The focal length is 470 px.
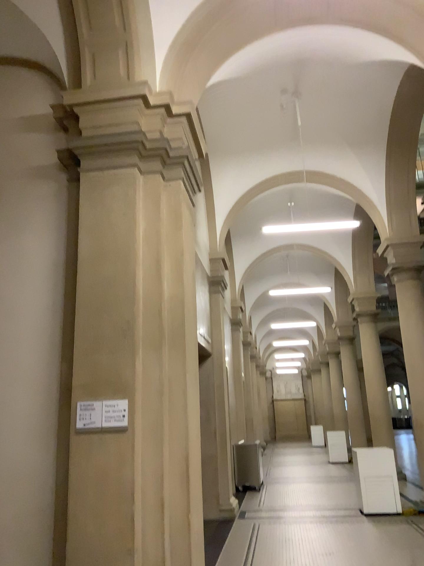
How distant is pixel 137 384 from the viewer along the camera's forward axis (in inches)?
153

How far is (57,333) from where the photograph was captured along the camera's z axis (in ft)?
14.3

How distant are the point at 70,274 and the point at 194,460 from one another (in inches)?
80.5

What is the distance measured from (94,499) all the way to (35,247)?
93.9 inches

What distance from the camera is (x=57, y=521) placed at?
3719mm

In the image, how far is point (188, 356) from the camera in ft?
14.4

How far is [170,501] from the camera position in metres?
3.83

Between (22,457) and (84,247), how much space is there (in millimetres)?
1899

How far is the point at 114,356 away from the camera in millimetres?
3939

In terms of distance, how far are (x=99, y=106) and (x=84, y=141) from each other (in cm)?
41

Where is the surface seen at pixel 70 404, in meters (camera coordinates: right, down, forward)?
(-1.16, 1.01, 3.87)

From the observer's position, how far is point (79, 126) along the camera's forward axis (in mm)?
4613

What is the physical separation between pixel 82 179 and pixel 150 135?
2.60 feet

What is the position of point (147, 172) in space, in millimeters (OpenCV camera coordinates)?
(-619, -1038, 4504)

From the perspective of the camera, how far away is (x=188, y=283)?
4676mm

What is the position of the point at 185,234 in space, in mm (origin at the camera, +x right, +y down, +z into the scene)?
(-279, -479, 4809)

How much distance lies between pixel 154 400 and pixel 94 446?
587 mm

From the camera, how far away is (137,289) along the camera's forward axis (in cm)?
412
